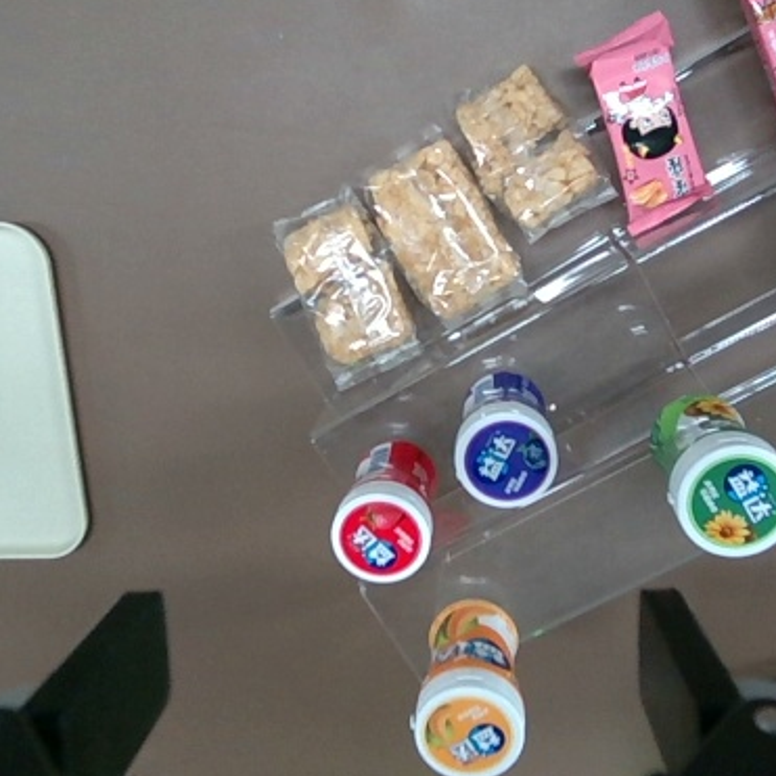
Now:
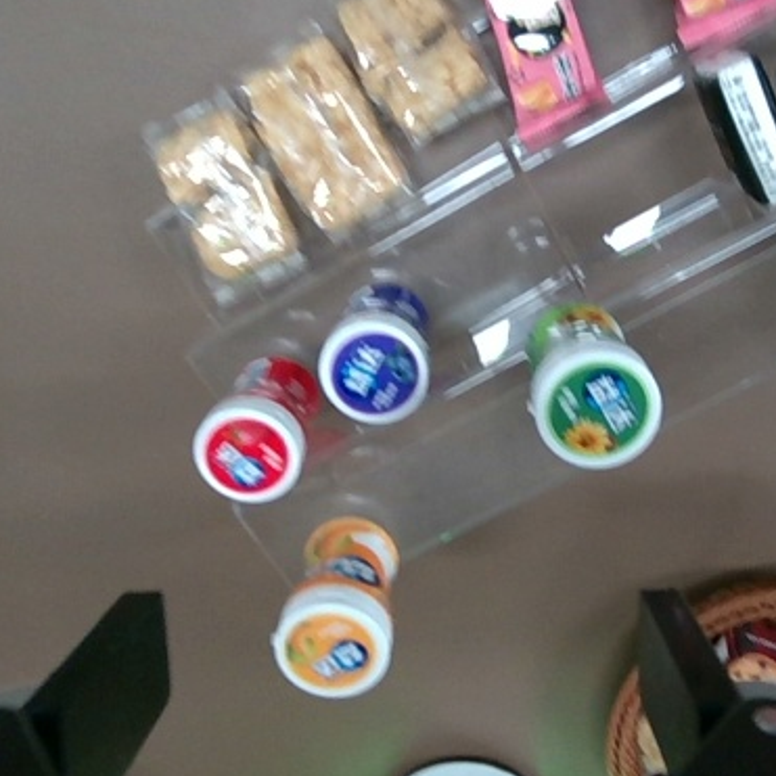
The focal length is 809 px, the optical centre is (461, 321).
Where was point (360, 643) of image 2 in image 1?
[497, 726]
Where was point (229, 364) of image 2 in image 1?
[349, 446]
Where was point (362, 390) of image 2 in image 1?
[496, 477]
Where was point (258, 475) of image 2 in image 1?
[390, 558]
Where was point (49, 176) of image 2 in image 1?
[179, 266]
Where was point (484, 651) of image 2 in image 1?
[580, 735]
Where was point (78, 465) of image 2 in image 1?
[189, 540]
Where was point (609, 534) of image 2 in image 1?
[708, 617]
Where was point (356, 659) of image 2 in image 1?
[493, 743]
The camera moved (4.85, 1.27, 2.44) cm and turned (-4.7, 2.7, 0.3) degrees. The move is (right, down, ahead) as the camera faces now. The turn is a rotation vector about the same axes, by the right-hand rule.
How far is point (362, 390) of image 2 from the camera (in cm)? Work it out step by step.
Match in image 1: (496, 477)
Lens distortion: small
Corrected for the turn = (496, 477) rotated by (4.7, -2.7, -0.3) degrees = (458, 409)
Disparity in x = 458 - 362 = 96 px
Pixels from centre = 458 - 461 = -3 px
Depth = (focal length * move right - pixels from centre * move ahead) / disparity = (809 * 4.85 - (-3) * 2.44) / 96 = (3923.65 - (-7.32)) / 96 = 3930.97 / 96 = 40.9 cm
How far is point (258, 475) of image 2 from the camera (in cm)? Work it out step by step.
Match in image 1: (390, 558)
Lens distortion: small
Corrected for the turn = (390, 558) rotated by (4.7, -2.7, -0.3) degrees = (354, 489)
Disparity in x = 354 - 258 = 96 px
Pixels from centre = 354 - 461 = -107 px
Depth = (focal length * move right - pixels from centre * move ahead) / disparity = (809 * 4.85 - (-107) * 2.44) / 96 = (3923.65 - (-261.08)) / 96 = 4184.73 / 96 = 43.6 cm
